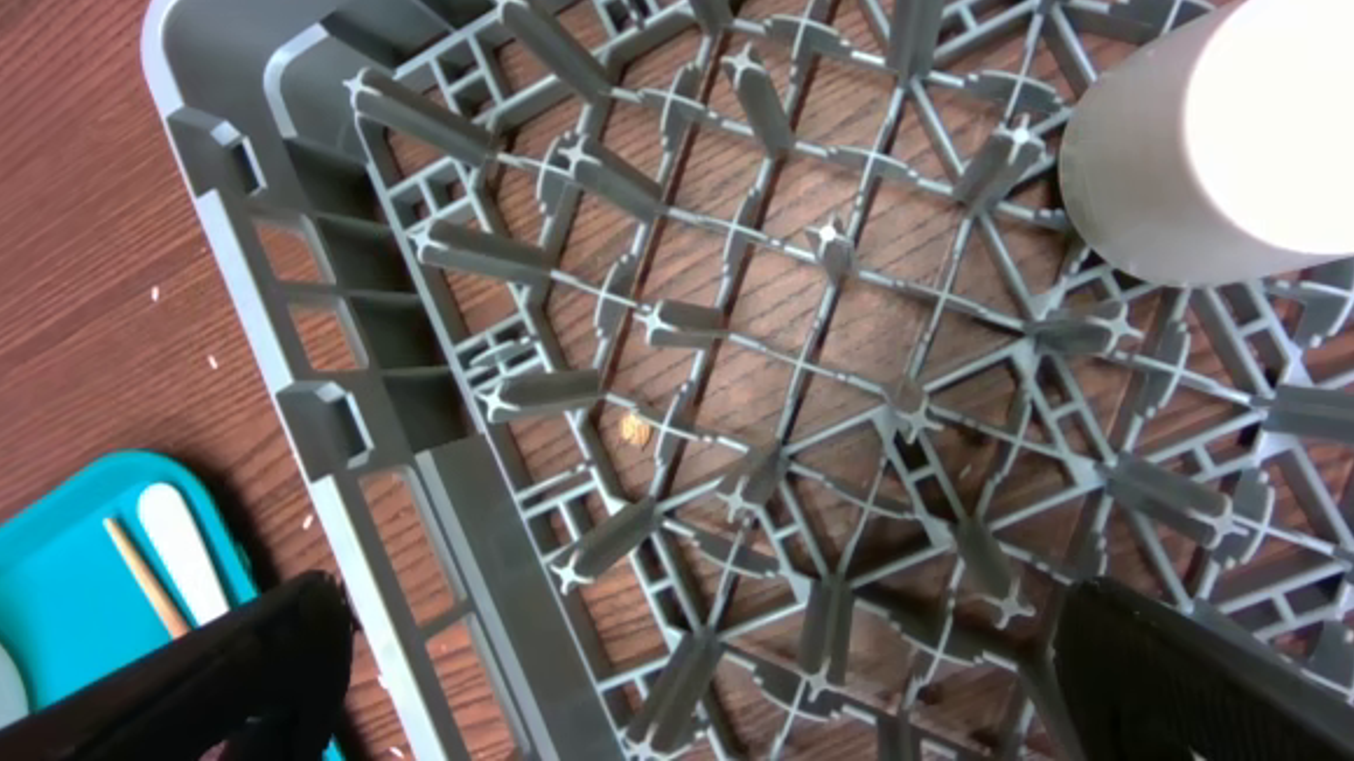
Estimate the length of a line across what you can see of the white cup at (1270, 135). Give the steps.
True size ≈ 5.9 cm
Opposite edges: (1239, 2), (1301, 268)
Apparent size = √((1301 - 1239)² + (268 - 2)²) = 273 px
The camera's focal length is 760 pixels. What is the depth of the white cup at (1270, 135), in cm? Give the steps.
Depth = focal length · true size / apparent size = 760 · 5.9 / 273 = 16.4 cm
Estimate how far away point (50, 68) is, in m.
0.370
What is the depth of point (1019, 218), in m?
0.265
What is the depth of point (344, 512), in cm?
21.6
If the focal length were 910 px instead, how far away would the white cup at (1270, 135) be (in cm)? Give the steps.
Depth = focal length · true size / apparent size = 910 · 5.9 / 273 = 19.7 cm
